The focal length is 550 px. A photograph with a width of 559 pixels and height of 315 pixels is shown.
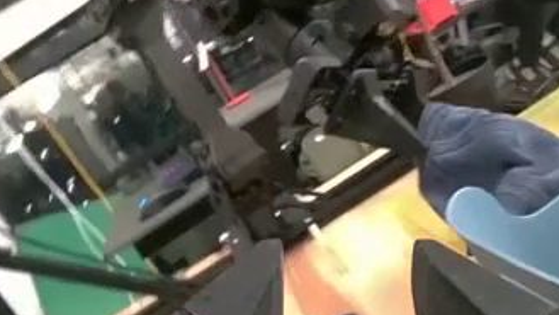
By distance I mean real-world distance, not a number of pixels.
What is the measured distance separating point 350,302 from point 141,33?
42.3 centimetres

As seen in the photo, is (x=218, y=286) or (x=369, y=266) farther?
(x=369, y=266)

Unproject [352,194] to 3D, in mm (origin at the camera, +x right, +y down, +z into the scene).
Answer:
(107, 54, 799)

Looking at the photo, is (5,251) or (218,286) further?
(5,251)

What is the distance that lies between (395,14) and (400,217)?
296 mm

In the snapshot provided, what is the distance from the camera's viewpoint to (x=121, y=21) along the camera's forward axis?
2.296 ft

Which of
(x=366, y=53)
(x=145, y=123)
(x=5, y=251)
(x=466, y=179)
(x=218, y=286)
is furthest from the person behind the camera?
(x=145, y=123)

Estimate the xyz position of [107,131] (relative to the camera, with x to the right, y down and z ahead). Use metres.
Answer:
(-1.081, -0.161, 3.544)

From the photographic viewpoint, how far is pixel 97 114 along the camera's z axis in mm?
3520

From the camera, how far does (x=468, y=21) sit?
2869 millimetres

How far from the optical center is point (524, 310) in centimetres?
7.2

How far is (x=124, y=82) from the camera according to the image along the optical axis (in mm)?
3514

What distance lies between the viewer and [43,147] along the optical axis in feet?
11.441

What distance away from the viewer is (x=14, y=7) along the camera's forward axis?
130.63 inches

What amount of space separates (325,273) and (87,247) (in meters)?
3.001

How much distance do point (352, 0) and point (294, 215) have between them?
1.274ft

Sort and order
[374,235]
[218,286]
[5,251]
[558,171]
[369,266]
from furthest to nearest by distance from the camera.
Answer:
[5,251] → [374,235] → [369,266] → [558,171] → [218,286]

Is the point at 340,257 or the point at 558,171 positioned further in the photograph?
the point at 340,257

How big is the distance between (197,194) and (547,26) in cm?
272.9

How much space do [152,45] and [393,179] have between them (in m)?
0.380

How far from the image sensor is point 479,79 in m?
0.668

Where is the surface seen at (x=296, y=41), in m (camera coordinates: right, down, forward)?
(0.015, -0.100, 0.479)

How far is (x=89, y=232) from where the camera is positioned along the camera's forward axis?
3367mm
